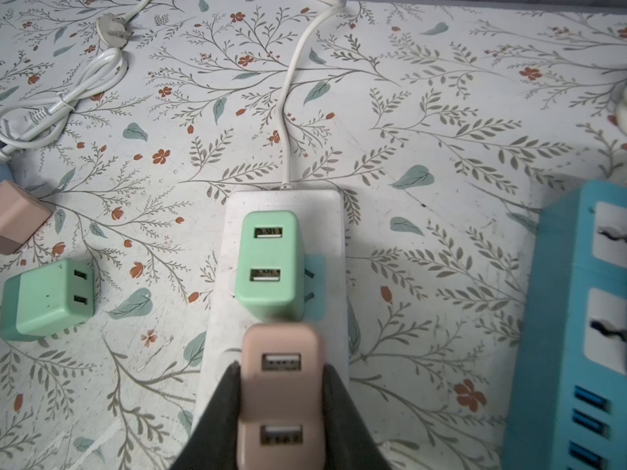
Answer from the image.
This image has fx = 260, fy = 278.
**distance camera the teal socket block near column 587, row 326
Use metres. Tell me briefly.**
I'd say 0.143 metres.

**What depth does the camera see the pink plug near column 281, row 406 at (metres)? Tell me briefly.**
That's 0.079 metres.

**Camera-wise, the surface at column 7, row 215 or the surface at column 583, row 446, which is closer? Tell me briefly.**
The surface at column 583, row 446 is closer.

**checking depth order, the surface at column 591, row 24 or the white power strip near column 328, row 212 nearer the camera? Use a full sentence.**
It looks like the white power strip near column 328, row 212 is nearer.

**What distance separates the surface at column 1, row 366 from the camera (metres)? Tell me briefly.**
0.163 metres, roughly.

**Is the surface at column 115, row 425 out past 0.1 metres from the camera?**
Yes

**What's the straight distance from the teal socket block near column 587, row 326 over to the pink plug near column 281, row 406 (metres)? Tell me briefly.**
0.151 metres

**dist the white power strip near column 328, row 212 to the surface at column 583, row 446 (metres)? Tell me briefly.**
Best guess: 0.145 metres.

